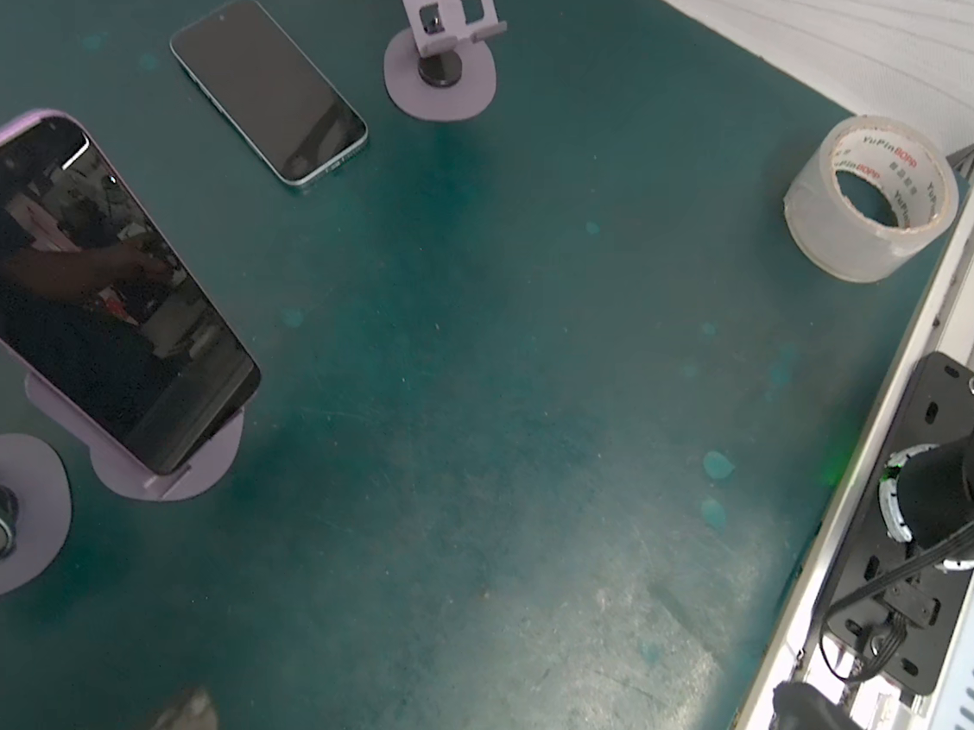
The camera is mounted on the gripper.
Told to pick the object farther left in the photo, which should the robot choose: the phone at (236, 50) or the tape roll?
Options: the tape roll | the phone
the phone
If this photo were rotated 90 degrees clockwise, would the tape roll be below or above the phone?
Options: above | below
below
